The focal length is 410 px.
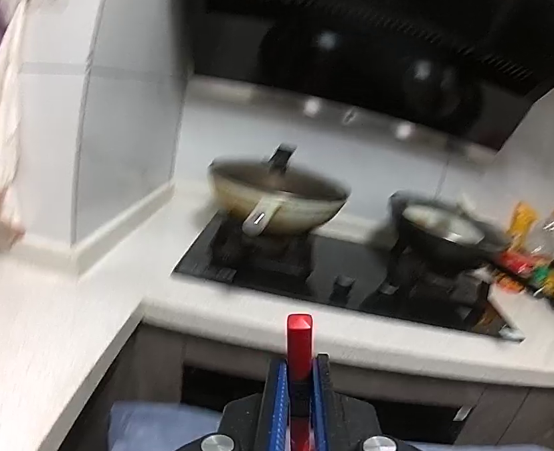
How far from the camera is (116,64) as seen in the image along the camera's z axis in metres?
0.665

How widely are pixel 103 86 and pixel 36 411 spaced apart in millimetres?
520

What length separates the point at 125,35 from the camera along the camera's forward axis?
66.1 cm

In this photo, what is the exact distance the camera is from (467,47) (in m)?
0.790

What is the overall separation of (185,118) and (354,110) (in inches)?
19.30

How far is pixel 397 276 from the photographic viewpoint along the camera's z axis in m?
0.968

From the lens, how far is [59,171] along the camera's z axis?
62.4 centimetres

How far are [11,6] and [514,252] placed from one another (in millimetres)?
1405

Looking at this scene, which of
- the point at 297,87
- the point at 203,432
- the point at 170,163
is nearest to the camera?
the point at 203,432

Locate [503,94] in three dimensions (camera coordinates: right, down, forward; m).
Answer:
(0.576, -0.351, 0.911)

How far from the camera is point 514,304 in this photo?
0.979 meters

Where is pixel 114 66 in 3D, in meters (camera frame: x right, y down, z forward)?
(-0.292, -0.289, 0.661)

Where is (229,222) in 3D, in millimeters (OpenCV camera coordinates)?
(-104, -7, 906)

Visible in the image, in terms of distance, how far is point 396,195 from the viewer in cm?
102.0

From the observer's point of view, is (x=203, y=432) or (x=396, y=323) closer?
(x=203, y=432)

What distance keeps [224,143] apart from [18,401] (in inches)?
36.61

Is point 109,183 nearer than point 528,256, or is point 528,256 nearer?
point 109,183

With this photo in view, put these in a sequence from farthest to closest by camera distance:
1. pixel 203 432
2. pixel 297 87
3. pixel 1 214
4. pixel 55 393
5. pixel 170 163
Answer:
pixel 170 163 > pixel 297 87 > pixel 1 214 > pixel 203 432 > pixel 55 393

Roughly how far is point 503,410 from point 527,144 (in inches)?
32.54

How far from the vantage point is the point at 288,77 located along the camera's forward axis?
3.359ft

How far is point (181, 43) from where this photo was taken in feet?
3.216

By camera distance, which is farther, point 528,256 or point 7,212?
point 528,256

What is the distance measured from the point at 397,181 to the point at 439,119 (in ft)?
0.775
